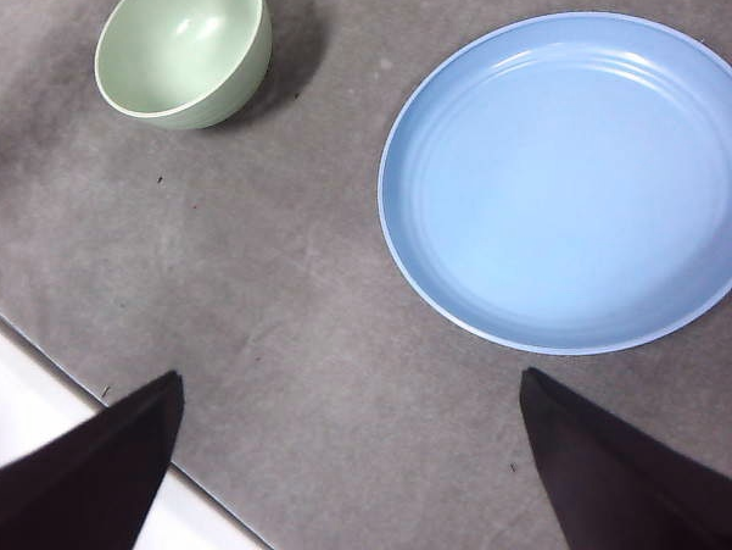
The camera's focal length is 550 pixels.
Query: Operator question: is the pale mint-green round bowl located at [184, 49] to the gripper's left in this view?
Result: Yes
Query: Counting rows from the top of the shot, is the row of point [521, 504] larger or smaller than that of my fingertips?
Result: Larger
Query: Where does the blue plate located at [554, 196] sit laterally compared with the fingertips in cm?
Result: Right 11.5cm
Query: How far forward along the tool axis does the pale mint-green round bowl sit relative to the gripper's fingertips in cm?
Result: 36.6cm
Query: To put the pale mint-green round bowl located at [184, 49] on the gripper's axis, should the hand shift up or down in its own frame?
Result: Up
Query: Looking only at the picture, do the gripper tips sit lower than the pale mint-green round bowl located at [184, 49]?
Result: Yes
